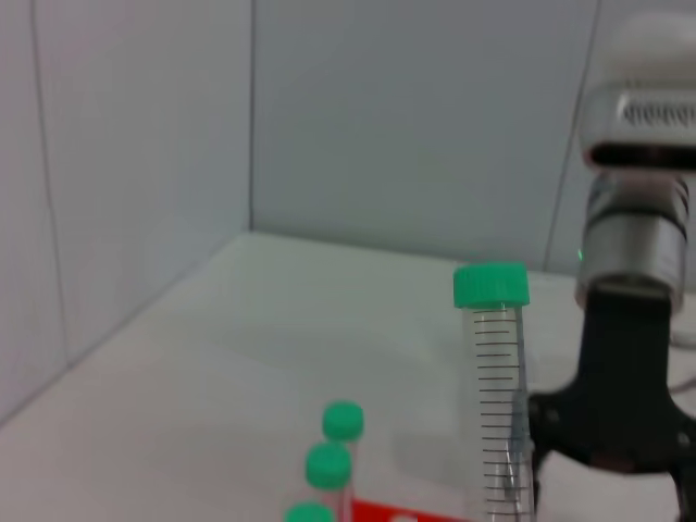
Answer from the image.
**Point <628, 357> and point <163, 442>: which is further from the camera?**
Point <163, 442>.

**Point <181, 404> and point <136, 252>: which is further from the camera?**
Point <136, 252>.

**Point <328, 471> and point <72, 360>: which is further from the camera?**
Point <72, 360>.

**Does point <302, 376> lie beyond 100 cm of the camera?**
No.

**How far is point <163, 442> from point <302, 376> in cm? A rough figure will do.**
~13 cm.

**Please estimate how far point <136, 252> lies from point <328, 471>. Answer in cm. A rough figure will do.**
~38 cm.

